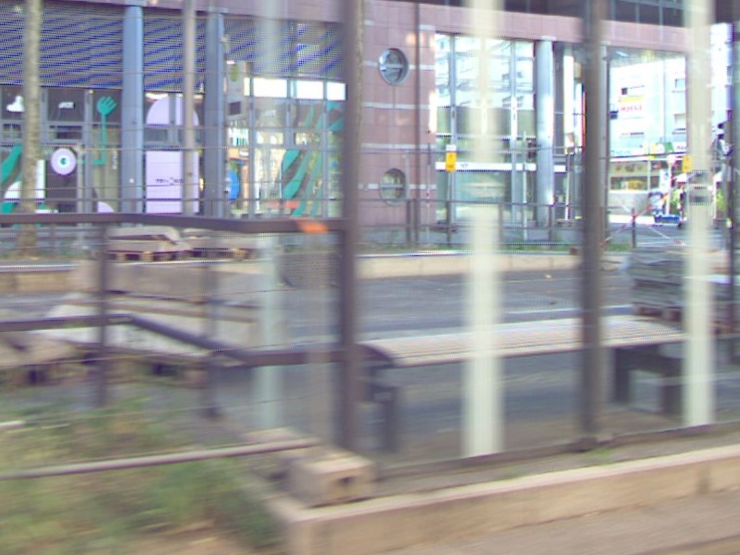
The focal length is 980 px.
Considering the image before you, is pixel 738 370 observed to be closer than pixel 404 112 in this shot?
Yes

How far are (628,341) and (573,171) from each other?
1388mm

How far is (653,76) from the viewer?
7425 cm

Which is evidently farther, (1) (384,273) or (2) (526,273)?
(2) (526,273)

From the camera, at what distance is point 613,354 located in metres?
5.79

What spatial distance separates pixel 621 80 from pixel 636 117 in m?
3.17

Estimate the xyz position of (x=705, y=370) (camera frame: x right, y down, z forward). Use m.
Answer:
(2.03, 0.52, 6.73)

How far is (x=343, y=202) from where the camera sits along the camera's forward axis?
12.8 feet

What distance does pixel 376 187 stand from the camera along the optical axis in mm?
34371

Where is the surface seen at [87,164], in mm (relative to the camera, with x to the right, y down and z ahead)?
(-8607, -3252, 28950)

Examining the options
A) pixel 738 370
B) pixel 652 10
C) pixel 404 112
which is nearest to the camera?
pixel 738 370

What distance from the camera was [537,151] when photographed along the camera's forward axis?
38427 millimetres

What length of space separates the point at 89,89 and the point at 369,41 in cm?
1030

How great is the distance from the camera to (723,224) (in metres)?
10.5

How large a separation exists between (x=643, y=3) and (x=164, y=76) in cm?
2419

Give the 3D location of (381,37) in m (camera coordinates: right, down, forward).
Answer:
(0.38, -7.97, 34.10)

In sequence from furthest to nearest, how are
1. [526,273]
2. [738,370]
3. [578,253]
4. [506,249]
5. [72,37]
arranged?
1. [72,37]
2. [506,249]
3. [526,273]
4. [738,370]
5. [578,253]

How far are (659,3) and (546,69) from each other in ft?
109

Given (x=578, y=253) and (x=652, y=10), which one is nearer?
(x=578, y=253)

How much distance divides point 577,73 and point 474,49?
0.61m

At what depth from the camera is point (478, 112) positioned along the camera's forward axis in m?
4.33

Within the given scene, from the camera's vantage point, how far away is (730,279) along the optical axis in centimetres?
807

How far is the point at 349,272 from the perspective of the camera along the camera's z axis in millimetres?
4057
